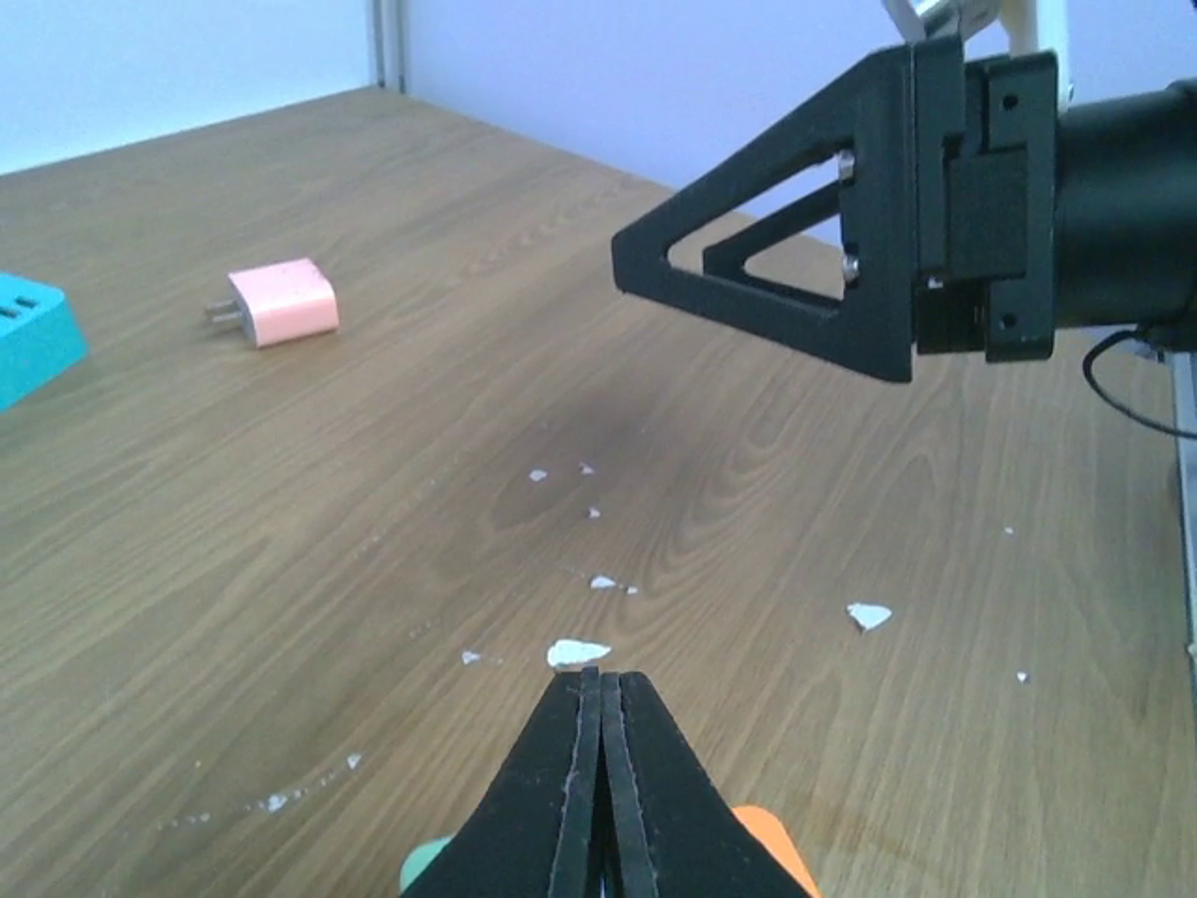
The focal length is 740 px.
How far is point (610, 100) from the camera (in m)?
0.63
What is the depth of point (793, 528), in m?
0.32
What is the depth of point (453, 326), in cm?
40.8
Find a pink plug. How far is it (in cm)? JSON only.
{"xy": [285, 300], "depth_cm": 36.1}
